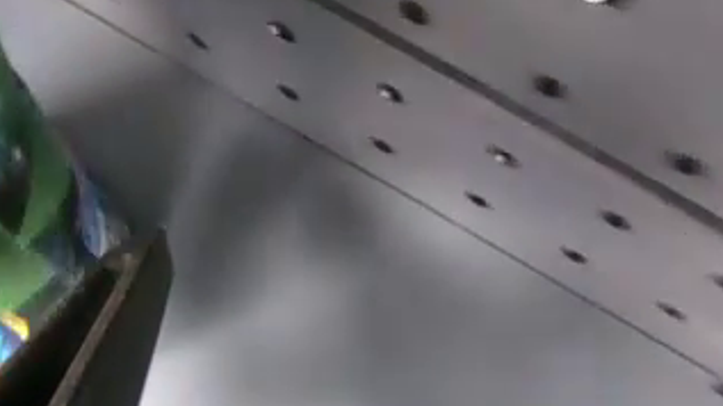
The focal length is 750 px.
Input: Estimate how far the spot at 427,304 lies from the spot at 242,158 in the physical scene. Give it in metres. Roughly is fine.
Output: 0.07 meters.
Input: Tell me the distance between the spot at 366,315 and the spot at 313,400. Give it in metres. Roughly is fine.
Output: 0.03 meters.
Input: What is the true 3D distance from the spot at 685,395 to the spot at 336,185? Give it in metres. Roughly is fine.
Output: 0.12 meters.
Input: Find the depth of the spot at 685,395. Give it in metres. Roughly is fine.
Output: 0.20 meters.
Input: What's the camera depth reading for the spot at 242,158? Give it in metres. Roughly is fine.
Output: 0.22 meters.
Input: How far does the camera sit from the spot at 655,372? Give it in metres. Roughly is fine.
Output: 0.20 meters.
Input: Please tell me the depth of the spot at 427,304 as seen from the camera. Give it in metres. Roughly is fine.
Output: 0.21 meters.
Input: distance camera the spot at 313,400
Give it in metres. Roughly is fine.
Output: 0.20 meters.
